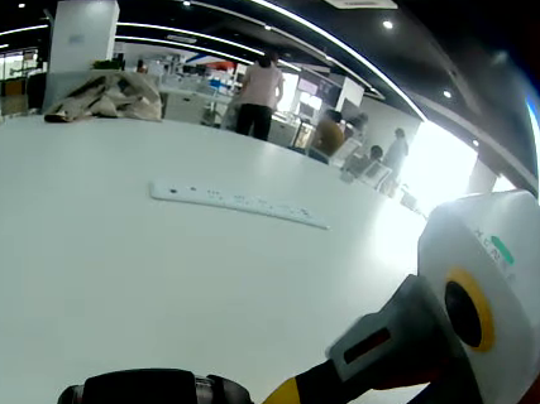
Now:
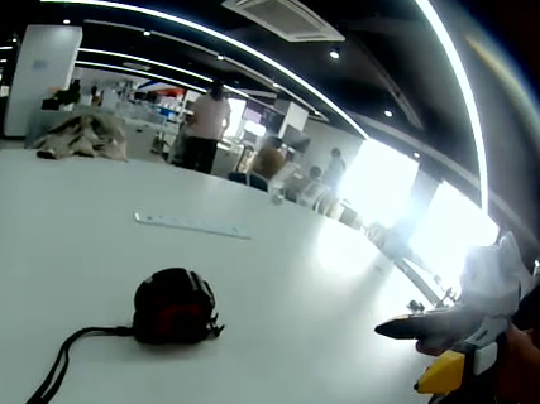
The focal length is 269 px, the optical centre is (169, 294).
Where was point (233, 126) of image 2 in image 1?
[287, 99]
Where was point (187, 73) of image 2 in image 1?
[236, 46]
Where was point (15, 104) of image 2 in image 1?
[54, 78]
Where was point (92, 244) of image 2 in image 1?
[56, 240]
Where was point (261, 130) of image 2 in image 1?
[317, 103]
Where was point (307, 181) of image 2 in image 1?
[368, 161]
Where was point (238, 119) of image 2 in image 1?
[292, 91]
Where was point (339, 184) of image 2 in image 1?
[401, 167]
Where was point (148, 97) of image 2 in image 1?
[197, 70]
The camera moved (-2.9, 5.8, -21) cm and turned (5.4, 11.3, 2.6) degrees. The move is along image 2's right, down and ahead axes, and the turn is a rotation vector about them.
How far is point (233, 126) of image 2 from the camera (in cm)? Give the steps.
Same point in image 1: (287, 99)
Lens distortion: too large to triangulate
Estimated depth ≈ 344.1 cm
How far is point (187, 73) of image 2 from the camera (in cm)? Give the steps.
Same point in image 1: (236, 46)
Lens distortion: too large to triangulate
Estimated depth ≈ 491.1 cm
